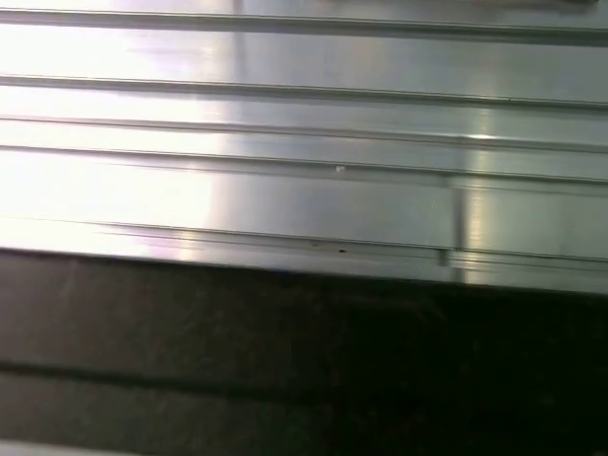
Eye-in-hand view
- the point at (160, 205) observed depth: 21.0 cm.
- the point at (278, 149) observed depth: 20.5 cm.
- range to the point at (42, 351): 18.0 cm.
